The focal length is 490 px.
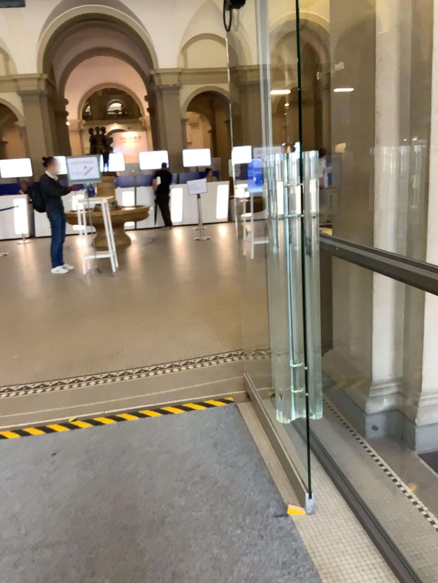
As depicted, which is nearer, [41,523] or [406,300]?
[41,523]

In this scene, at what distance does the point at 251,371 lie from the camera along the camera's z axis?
3.69 metres

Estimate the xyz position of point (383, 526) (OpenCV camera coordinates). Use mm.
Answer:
(680, 985, 2039)

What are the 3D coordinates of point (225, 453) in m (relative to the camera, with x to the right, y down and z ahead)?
(0.03, 0.88, 2.63)

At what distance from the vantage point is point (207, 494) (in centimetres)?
230

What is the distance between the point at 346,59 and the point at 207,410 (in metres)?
2.21

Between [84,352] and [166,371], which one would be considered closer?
[166,371]

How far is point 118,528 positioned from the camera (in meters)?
2.12

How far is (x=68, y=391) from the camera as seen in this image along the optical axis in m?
3.52

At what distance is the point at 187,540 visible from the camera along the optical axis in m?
2.03

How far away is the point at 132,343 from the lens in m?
4.40

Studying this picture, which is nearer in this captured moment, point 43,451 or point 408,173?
point 408,173

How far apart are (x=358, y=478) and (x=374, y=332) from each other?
761 millimetres

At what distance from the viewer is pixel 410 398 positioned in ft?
8.71

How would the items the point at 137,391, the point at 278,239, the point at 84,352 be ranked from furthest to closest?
1. the point at 84,352
2. the point at 137,391
3. the point at 278,239

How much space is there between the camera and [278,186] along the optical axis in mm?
1958

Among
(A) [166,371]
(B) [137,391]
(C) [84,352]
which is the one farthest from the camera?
(C) [84,352]

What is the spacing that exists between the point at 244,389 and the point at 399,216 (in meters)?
1.57

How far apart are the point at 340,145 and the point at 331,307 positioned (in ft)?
3.38

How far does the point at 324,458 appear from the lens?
2.50 meters

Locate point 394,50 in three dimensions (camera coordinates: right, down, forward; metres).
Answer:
(0.84, -1.15, 2.34)

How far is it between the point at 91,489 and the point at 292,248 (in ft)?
5.03

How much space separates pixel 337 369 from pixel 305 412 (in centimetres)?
95
